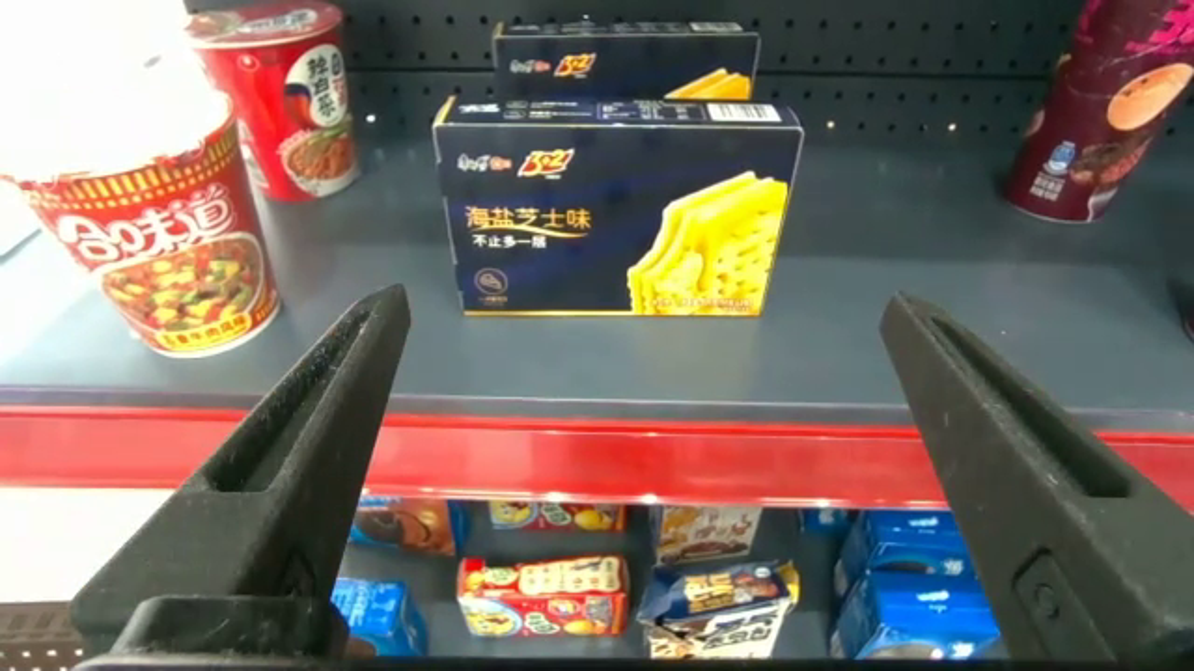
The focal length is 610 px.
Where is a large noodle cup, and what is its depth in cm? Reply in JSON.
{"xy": [155, 222], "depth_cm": 24.5}
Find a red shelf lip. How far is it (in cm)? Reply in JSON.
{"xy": [71, 446], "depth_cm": 28.5}
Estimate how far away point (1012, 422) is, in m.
0.090
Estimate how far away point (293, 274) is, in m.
0.349
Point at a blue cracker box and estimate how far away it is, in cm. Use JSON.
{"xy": [616, 198], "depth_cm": 27.9}
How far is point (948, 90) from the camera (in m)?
0.488
